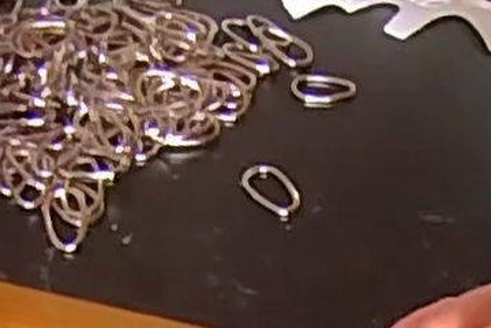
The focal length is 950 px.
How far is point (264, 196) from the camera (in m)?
0.447
